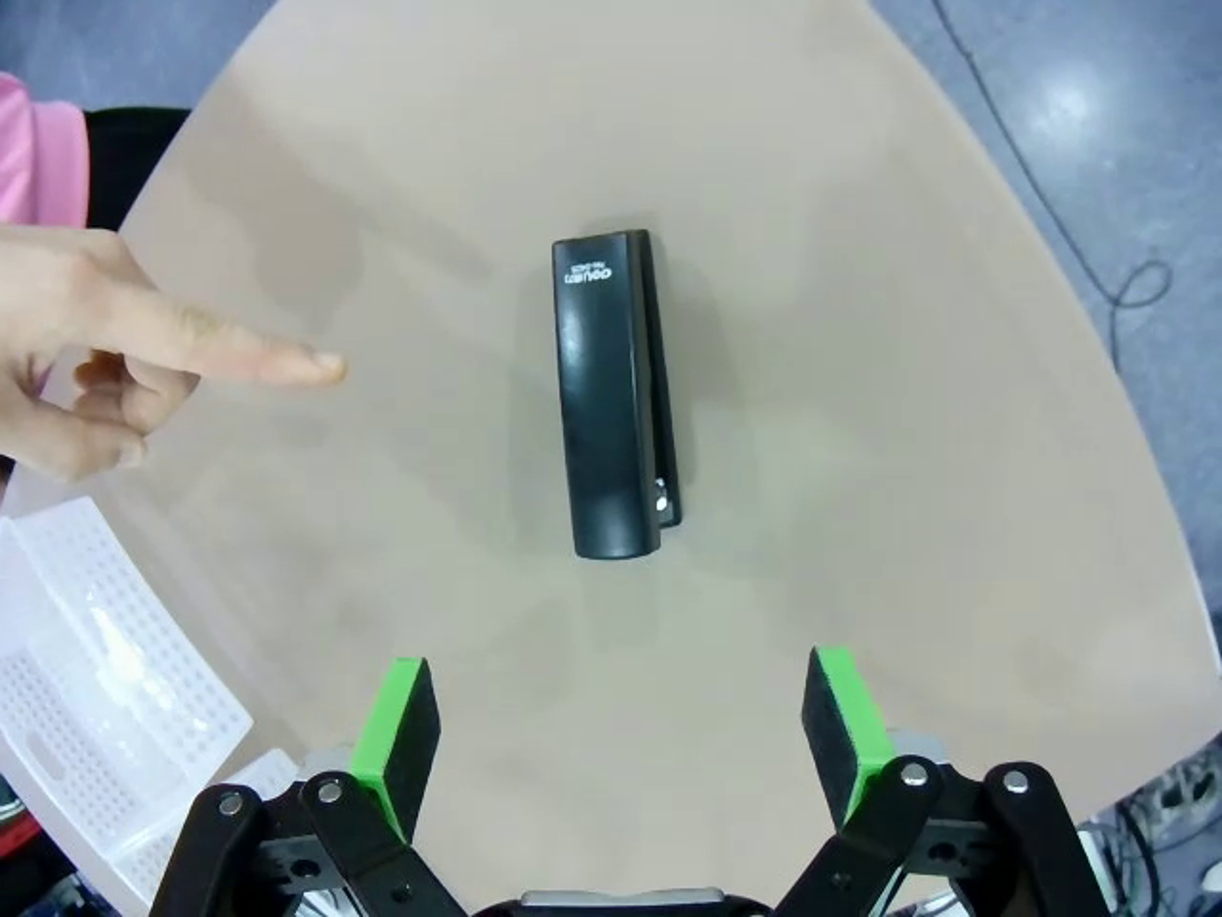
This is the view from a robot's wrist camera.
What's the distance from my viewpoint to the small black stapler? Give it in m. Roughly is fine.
0.23 meters
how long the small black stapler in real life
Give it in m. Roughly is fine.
0.11 meters
